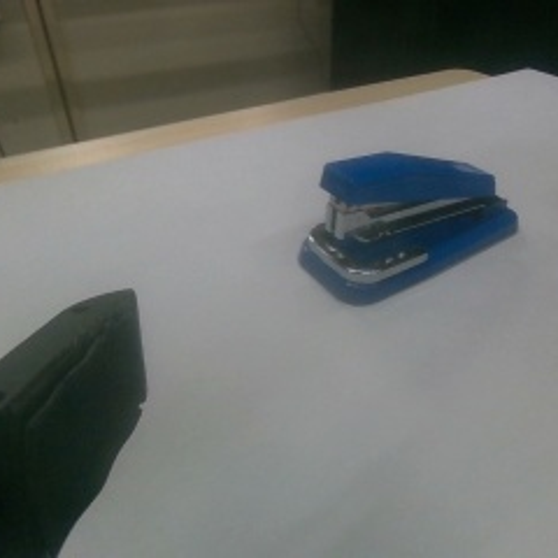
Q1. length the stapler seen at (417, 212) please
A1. Around 4.3 inches.

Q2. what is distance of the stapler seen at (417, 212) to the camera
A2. Around 10.7 inches.

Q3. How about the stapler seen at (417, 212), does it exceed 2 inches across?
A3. Yes.

